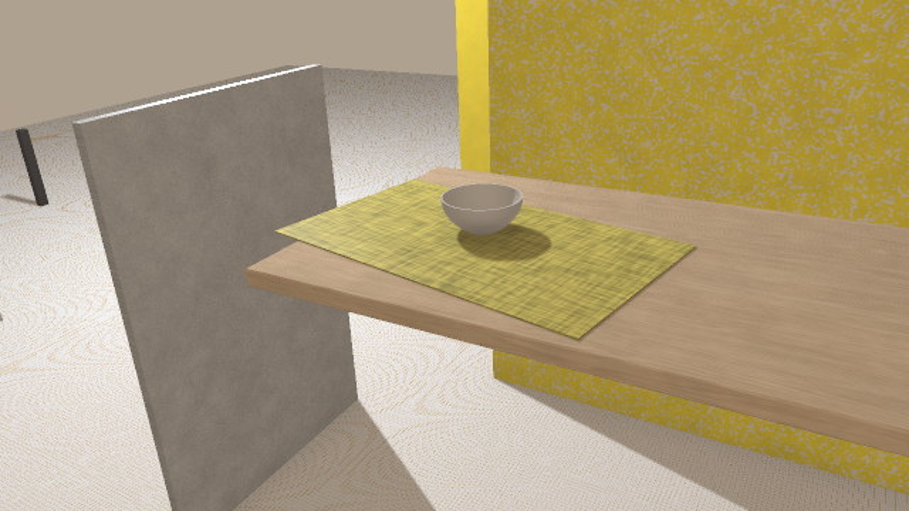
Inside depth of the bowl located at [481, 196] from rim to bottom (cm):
5.0 cm
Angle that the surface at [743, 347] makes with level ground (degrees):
0 deg
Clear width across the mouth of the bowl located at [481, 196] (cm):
11.7 cm
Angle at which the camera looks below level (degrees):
24 deg
